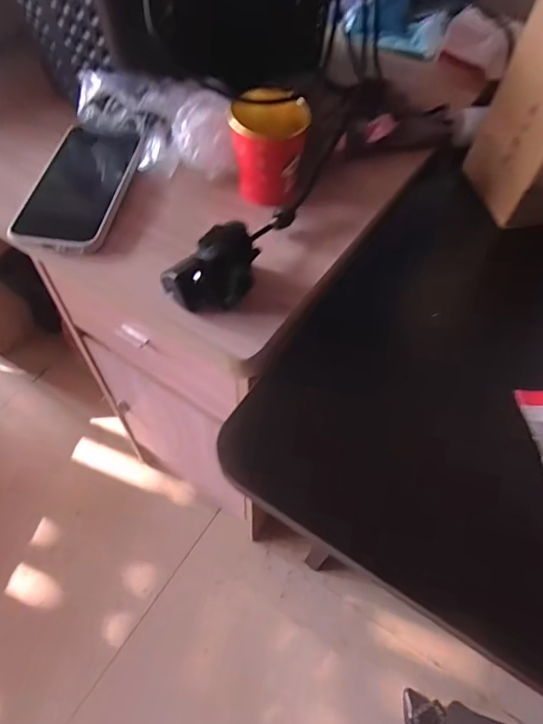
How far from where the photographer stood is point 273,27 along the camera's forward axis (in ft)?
1.664

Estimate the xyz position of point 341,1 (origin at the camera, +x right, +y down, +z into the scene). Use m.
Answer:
(0.098, -0.505, 0.632)

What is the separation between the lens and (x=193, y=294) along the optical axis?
32.8 centimetres

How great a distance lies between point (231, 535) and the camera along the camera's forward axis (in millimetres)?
967

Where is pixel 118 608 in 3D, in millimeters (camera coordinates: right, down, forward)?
(-305, 490, 896)

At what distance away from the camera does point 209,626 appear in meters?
0.881

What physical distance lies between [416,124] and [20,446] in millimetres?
1012

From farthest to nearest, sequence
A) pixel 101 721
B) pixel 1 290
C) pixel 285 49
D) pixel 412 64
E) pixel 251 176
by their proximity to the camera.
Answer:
pixel 1 290 → pixel 101 721 → pixel 412 64 → pixel 285 49 → pixel 251 176

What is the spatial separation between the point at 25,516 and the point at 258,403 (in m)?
0.875

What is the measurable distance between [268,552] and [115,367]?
0.537 metres

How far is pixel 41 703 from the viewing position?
2.692 ft

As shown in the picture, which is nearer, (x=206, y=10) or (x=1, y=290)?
(x=206, y=10)

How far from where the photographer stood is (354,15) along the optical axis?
627mm

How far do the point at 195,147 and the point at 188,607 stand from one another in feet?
2.790

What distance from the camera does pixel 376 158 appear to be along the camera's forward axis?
481mm

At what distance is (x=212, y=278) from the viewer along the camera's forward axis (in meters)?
0.320

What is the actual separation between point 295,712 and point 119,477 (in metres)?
0.592

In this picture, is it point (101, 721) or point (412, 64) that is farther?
point (101, 721)

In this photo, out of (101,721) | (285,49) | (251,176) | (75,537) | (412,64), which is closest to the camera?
(251,176)

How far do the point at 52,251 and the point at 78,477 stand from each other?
0.794m

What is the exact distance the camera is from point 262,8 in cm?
48.3

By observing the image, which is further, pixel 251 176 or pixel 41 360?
pixel 41 360

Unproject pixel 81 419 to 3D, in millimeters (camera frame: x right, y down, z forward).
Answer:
(-468, 142, 1114)
